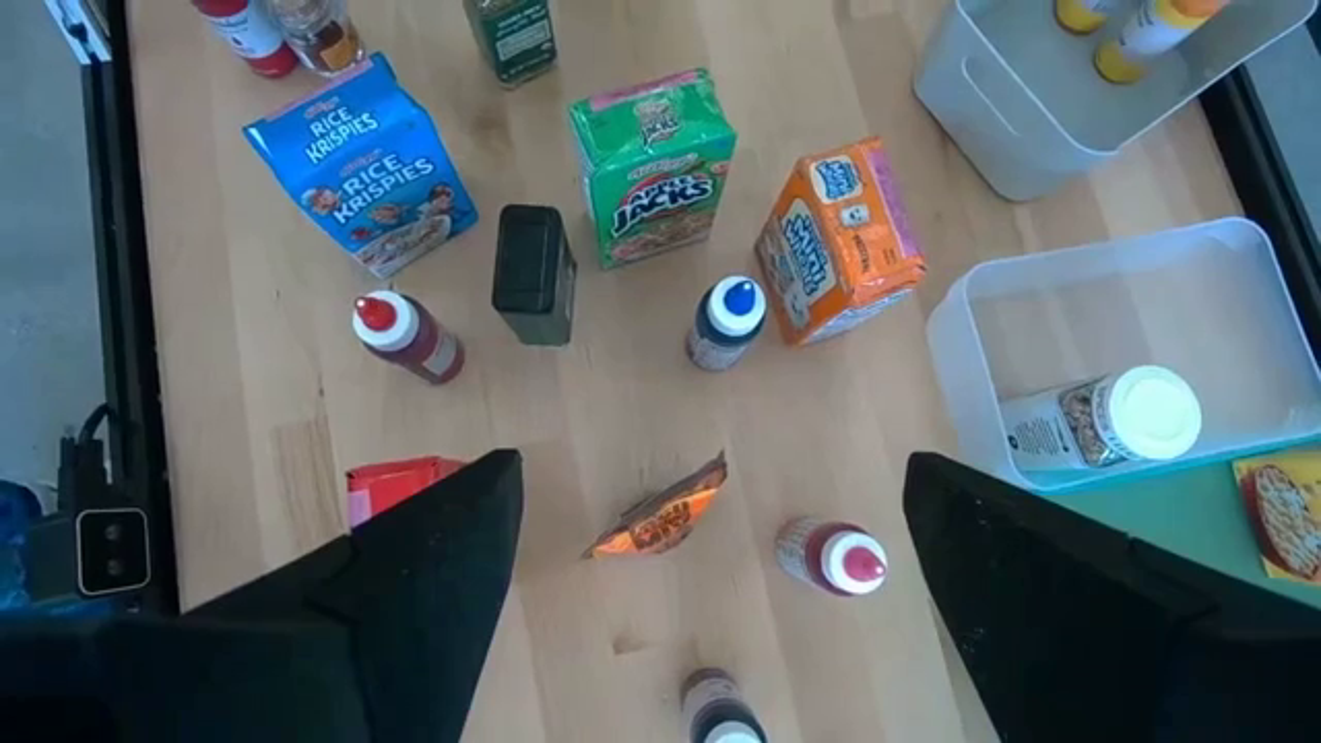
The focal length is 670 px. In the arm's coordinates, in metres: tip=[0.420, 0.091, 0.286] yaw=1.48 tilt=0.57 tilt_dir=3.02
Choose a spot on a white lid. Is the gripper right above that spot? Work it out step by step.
White lid: at (1152, 405)
Going straight down, the gripper lands at: (675, 499)
Error right in the image: about 0.225 m
Error up in the image: about 0.043 m
Image right, in the arm's axes = (cos(yaw), sin(yaw)) = (cos(1.48), sin(1.48)) = (0.091, 0.996)
Image up, in the arm's axes = (-sin(yaw), cos(yaw)) = (-0.996, 0.091)
Move = error right * image right + error up * image up = 0.225 * (0.091, 0.996) + 0.043 * (-0.996, 0.091) = (-0.022, 0.228) m
New position = tip + move = (0.420, 0.091) + (-0.022, 0.228) = (0.398, 0.319) m
Distance to move = sqrt((-0.022)^2 + 0.228^2) = 0.229 m
Lined up (within 0.02 m)? 0.229 >= 0.02, so no
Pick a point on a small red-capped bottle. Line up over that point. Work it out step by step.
Small red-capped bottle: at (401, 333)
Going straight down, the gripper lands at: (675, 499)
Error right in the image: about -0.129 m
Error up in the image: about 0.078 m
Image right, in the arm's axes = (cos(yaw), sin(yaw)) = (cos(1.48), sin(1.48)) = (0.091, 0.996)
Image up, in the arm's axes = (-sin(yaw), cos(yaw)) = (-0.996, 0.091)
Move = error right * image right + error up * image up = -0.129 * (0.091, 0.996) + 0.078 * (-0.996, 0.091) = (-0.089, -0.121) m
New position = tip + move = (0.420, 0.091) + (-0.089, -0.121) = (0.331, -0.030) m
Distance to move = sqrt((-0.089)^2 + (-0.121)^2) = 0.150 m
Already lined up (within 0.02 m)? 0.150 >= 0.02, so no
